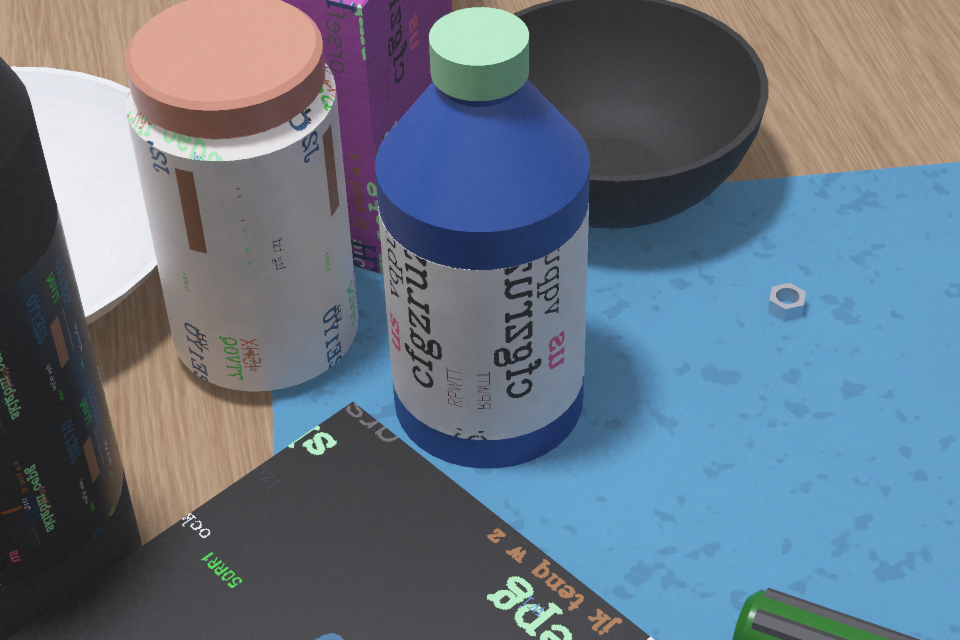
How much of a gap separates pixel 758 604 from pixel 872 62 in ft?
1.076

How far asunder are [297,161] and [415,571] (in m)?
0.137

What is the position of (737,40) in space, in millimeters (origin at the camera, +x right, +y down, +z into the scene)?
(103, -112, 699)

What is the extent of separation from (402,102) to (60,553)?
8.50 inches

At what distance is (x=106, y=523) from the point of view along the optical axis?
1.788 ft

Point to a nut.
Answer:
(786,295)

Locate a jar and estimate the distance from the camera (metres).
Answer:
(244, 190), 0.563 metres

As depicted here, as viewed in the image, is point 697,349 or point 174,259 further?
point 697,349

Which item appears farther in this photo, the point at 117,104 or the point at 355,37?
the point at 117,104

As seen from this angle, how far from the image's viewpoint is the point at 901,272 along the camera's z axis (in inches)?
26.53

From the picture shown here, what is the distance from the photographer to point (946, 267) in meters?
0.675

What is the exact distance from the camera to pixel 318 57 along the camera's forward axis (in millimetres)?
561

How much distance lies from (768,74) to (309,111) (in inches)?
10.97

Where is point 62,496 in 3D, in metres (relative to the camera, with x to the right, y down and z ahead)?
(-0.124, 0.053, 0.519)

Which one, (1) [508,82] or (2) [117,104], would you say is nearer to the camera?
(1) [508,82]

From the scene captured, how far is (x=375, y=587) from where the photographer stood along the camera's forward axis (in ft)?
1.783

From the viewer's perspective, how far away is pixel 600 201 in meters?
0.649

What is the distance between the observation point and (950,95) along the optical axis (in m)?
0.757

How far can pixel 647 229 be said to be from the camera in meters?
0.695
